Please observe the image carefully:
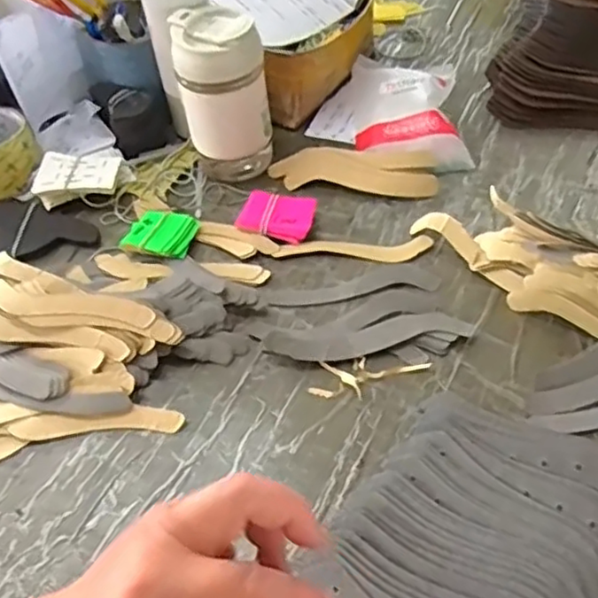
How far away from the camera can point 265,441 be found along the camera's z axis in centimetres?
49.7

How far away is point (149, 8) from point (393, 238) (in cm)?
31.6

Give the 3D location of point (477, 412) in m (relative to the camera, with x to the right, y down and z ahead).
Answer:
(0.131, 0.083, 0.487)

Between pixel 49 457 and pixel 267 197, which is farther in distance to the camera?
pixel 267 197

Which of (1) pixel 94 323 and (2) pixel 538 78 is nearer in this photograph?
(1) pixel 94 323

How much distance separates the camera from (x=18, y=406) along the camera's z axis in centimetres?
52.3

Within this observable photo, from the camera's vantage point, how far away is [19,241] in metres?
0.64

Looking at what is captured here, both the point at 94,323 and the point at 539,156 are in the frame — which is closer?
the point at 94,323

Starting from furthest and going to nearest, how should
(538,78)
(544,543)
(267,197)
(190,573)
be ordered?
(538,78) → (267,197) → (544,543) → (190,573)

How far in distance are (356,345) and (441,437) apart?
10.5cm

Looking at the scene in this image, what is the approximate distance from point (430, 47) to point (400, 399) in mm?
507

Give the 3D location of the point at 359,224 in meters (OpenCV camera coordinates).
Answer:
(0.057, -0.071, 0.635)

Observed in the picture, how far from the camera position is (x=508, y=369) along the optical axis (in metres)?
0.52

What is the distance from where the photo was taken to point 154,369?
0.54 metres

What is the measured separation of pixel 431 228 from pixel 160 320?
0.26 metres

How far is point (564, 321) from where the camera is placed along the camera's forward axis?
1.792ft

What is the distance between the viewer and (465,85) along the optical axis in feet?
2.53

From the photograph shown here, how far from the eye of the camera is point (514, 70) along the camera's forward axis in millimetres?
711

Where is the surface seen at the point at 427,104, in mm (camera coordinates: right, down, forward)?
(132, -199, 684)

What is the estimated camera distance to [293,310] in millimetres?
578

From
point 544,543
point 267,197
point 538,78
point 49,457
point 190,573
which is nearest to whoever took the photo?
point 190,573

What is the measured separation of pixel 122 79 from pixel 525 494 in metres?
0.57

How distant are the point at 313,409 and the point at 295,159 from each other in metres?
0.29
